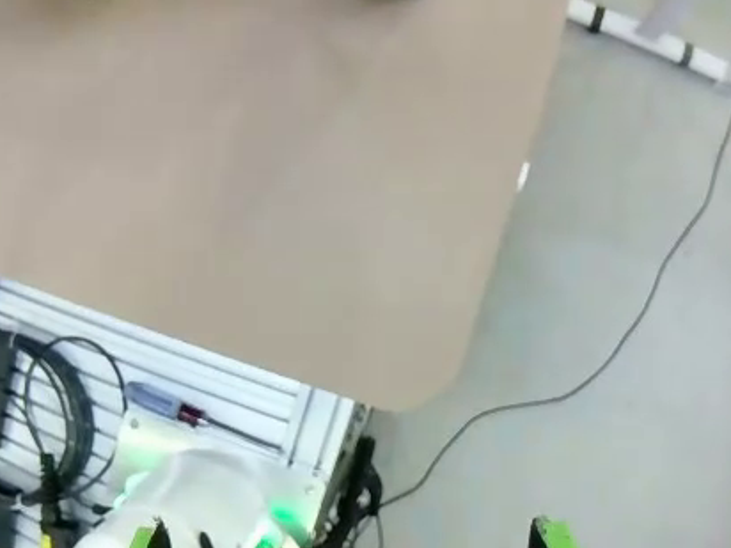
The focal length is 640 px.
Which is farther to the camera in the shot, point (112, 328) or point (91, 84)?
point (112, 328)

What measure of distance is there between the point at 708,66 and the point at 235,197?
1280 millimetres

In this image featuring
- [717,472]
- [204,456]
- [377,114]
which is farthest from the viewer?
[717,472]

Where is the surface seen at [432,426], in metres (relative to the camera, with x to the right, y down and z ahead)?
(0.150, 0.338, 1.409)

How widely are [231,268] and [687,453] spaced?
1271mm

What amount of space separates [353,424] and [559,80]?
40.89 inches

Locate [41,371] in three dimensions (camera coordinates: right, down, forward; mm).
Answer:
(-385, 109, 696)

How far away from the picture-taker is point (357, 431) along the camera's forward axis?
2.375ft

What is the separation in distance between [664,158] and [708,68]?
254 mm

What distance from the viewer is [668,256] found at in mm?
1371

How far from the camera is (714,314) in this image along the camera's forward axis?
1357mm

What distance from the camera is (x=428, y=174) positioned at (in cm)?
51.8

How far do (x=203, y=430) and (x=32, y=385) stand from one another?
22.9cm

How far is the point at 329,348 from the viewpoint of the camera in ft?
1.713

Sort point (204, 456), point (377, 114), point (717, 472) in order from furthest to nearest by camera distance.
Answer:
point (717, 472) > point (204, 456) > point (377, 114)

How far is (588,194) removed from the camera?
139.0 centimetres

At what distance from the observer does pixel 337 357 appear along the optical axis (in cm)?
52.1

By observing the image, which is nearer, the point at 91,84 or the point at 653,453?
the point at 91,84

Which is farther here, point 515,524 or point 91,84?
point 515,524

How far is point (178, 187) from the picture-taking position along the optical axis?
537 millimetres

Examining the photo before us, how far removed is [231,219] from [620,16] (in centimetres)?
121.2

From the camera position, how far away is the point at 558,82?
55.13 inches

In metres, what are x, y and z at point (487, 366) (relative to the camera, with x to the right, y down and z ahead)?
(0.269, 0.201, 1.402)
